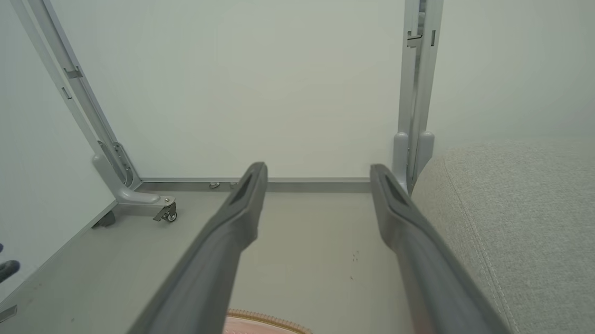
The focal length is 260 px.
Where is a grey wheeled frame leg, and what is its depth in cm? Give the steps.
Location: (127, 196)
Endpoints: (97, 170), (176, 218)
Apparent size = sqrt((176 - 97)^2 + (218 - 170)^2) = 92 px
Physical size ≈ 30.6 cm
Distance from the camera = focal length * physical size / apparent size = 260 * 30.6 / 92 = 86.5 cm
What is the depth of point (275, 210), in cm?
90.6
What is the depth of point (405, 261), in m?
0.074
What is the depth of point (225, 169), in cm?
94.6
